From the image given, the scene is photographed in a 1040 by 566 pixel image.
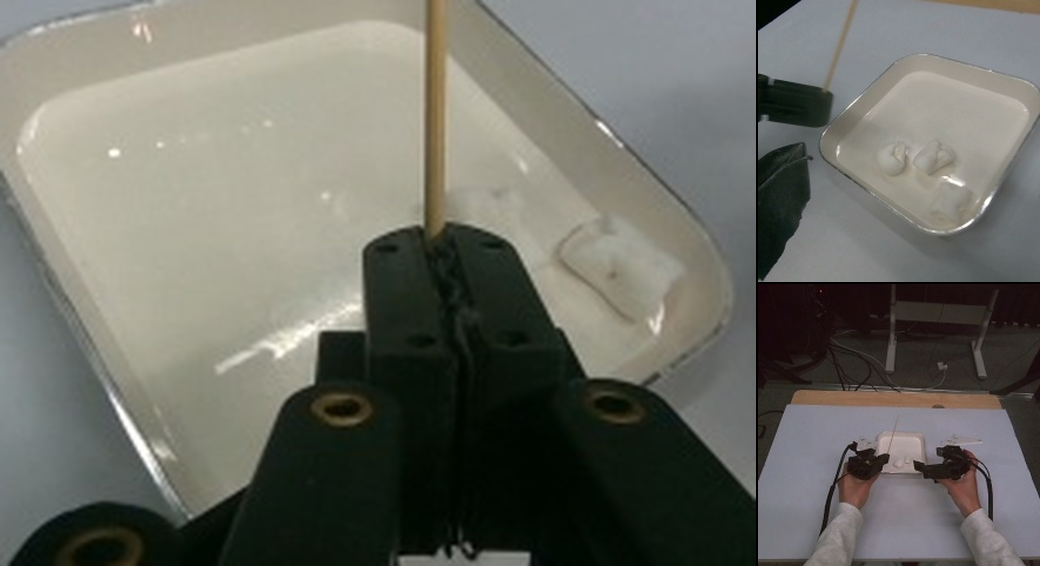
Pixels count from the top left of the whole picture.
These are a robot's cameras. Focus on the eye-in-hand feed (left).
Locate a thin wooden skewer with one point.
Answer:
(432, 45)

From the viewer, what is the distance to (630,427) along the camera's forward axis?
0.231 feet

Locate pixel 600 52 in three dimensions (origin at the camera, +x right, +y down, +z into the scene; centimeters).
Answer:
(7.9, -8.2, 26.3)

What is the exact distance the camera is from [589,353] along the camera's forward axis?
18.6 cm

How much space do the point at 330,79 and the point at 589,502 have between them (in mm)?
177

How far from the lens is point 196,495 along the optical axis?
143 mm

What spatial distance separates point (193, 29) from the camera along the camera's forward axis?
0.20 m

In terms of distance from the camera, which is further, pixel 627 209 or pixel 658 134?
pixel 658 134

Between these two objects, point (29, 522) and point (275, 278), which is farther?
point (275, 278)

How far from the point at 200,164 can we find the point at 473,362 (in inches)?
5.17

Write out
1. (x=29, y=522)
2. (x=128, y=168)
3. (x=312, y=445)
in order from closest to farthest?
(x=312, y=445) → (x=29, y=522) → (x=128, y=168)

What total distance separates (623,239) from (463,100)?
6.5 cm

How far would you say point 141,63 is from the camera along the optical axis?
0.656 ft

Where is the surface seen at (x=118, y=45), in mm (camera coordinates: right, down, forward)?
(-69, -63, 193)

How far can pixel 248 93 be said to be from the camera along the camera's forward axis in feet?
0.68

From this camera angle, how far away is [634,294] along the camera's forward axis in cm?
19.9

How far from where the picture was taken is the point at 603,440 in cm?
6.8

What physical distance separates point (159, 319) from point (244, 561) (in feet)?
0.38
